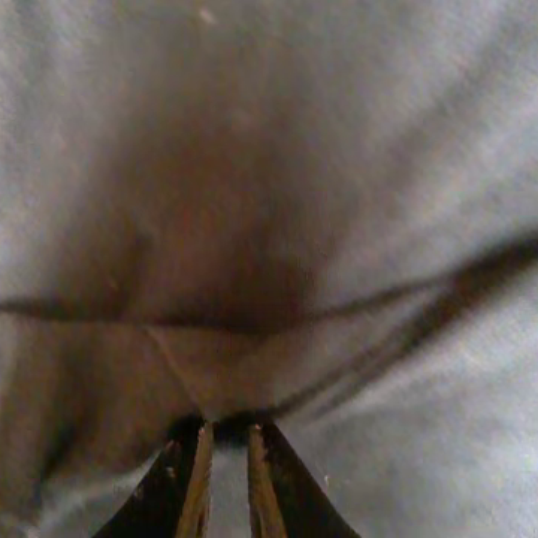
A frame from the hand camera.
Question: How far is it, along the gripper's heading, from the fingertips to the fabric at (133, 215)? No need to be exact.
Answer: Looks like 4cm.

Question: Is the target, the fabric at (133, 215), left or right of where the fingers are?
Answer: The fabric at (133, 215)? left.

